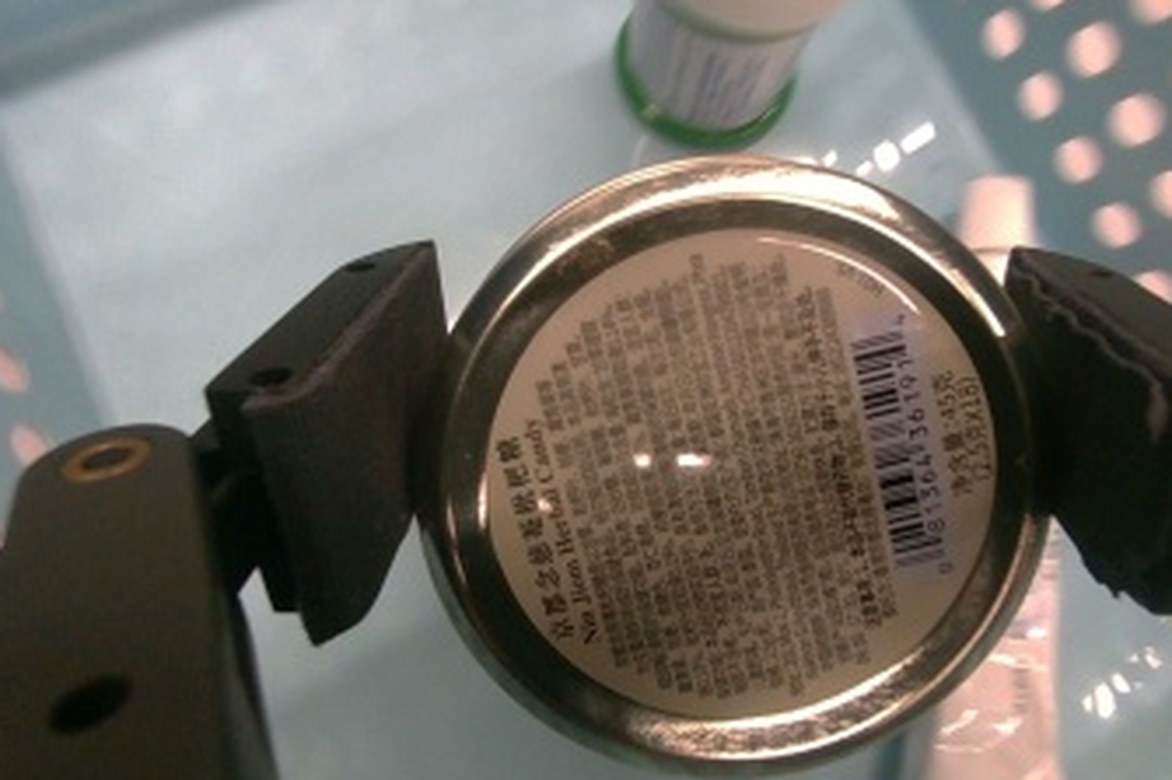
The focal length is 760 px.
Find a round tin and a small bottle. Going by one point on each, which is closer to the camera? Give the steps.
Round tin: pixel (732, 526), depth ≈ 7.3 cm
Small bottle: pixel (732, 5), depth ≈ 11.8 cm
Comparison: 7.3 < 11.8
Closer to the camera: round tin
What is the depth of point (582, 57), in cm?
16.7
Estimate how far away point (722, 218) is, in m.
0.070
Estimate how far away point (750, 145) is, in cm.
16.7
